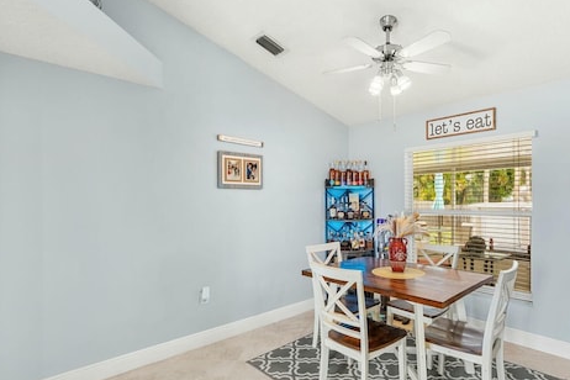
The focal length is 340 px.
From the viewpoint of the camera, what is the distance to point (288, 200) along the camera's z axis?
4028 millimetres

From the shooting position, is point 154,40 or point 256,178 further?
point 256,178

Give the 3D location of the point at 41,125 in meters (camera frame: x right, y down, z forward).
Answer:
(-1.65, -0.44, 2.58)

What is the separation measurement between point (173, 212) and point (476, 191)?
9.81 feet

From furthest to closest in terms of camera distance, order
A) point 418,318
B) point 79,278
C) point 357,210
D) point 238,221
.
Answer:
point 357,210 > point 238,221 > point 79,278 > point 418,318

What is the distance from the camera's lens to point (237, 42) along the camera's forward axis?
3.37 metres

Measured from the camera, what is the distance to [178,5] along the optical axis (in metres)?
3.02

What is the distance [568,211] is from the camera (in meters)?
2.62

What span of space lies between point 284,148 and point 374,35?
166 cm

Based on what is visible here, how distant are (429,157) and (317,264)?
226cm

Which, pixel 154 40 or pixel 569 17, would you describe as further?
pixel 154 40

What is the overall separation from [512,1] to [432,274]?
76.8 inches

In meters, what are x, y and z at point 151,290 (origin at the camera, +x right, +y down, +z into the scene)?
(-1.12, 0.86, 3.04)

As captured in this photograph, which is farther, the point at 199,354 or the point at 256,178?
the point at 256,178

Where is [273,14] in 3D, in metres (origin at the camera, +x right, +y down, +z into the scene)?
(-0.08, -1.40, 2.80)

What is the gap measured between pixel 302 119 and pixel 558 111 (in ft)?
8.48

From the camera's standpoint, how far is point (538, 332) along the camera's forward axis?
110 inches

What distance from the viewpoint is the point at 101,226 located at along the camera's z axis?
282 cm

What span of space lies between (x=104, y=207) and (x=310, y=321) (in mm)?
2379

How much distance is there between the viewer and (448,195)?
3601mm

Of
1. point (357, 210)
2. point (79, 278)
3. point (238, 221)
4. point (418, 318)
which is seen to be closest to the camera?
point (418, 318)

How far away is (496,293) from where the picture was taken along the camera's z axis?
1844 millimetres

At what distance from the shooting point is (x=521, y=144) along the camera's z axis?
299 centimetres
